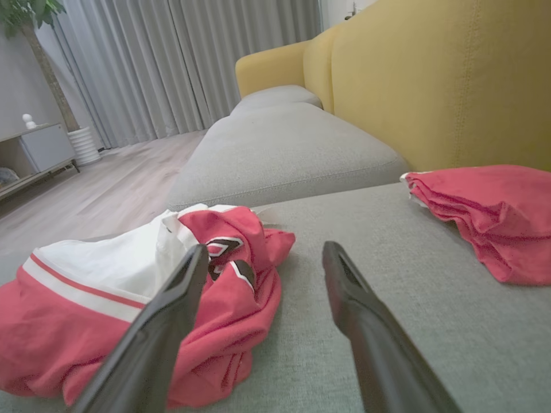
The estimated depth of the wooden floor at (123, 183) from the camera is 2.07 m.
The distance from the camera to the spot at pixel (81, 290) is 0.18 m.
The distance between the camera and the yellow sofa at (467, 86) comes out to 0.48 m.
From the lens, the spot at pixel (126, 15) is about 3.10 m away.
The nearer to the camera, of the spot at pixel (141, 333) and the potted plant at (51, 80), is the spot at pixel (141, 333).
